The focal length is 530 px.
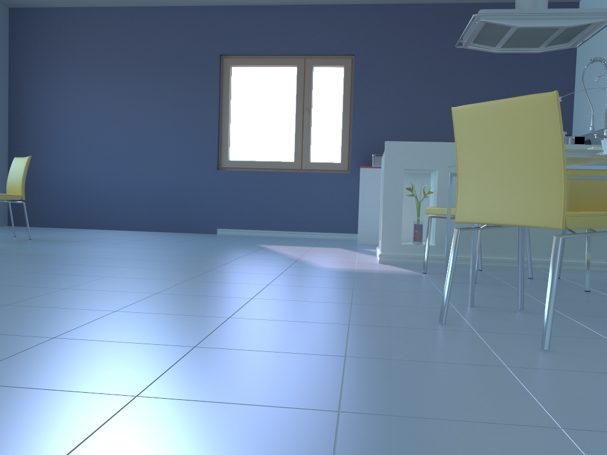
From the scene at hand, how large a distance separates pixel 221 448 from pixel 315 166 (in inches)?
198

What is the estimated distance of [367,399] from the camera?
1.03 m

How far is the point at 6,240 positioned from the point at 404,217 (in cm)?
315

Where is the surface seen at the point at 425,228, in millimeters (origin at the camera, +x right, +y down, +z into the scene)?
(879, 6, 3776)

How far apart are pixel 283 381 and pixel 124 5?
5782 millimetres

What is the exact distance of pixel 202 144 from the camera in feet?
19.1

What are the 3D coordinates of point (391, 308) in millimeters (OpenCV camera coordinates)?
(327, 300, 1950)

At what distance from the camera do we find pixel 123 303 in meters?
1.88

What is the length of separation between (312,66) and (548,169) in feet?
15.0

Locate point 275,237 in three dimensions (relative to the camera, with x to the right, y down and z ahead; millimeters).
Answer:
(-299, 110, 5573)

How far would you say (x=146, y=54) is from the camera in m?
5.84

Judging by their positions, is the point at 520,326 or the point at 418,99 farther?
the point at 418,99

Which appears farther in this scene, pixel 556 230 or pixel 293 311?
pixel 556 230

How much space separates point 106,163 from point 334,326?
5006 millimetres

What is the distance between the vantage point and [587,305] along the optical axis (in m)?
2.13

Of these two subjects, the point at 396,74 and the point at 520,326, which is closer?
the point at 520,326

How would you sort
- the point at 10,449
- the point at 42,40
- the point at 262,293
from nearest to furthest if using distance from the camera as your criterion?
the point at 10,449
the point at 262,293
the point at 42,40

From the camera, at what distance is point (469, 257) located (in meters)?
3.39

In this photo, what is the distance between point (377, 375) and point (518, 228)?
41.4 inches

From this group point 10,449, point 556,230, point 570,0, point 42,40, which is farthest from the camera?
point 42,40

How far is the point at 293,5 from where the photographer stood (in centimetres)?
564

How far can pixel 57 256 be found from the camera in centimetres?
327

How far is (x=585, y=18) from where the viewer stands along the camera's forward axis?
328cm
